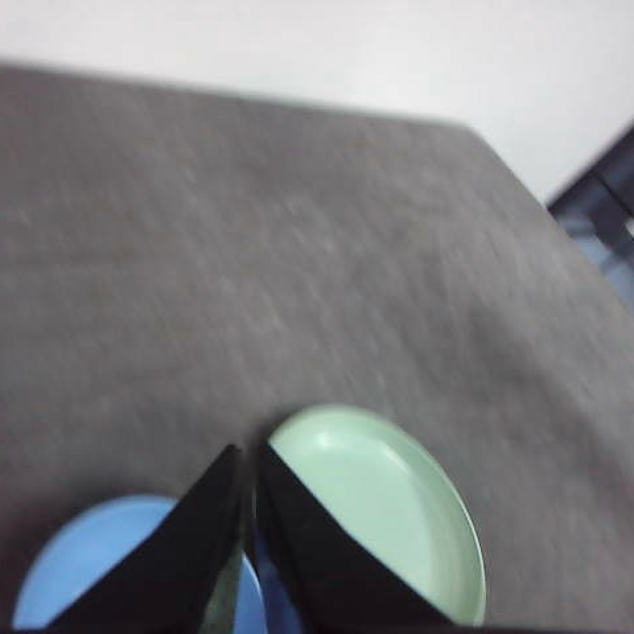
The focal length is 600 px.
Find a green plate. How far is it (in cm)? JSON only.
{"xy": [369, 472], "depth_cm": 49.8}
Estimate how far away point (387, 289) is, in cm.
68.6
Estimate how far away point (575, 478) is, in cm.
63.0
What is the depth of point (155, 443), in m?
0.436
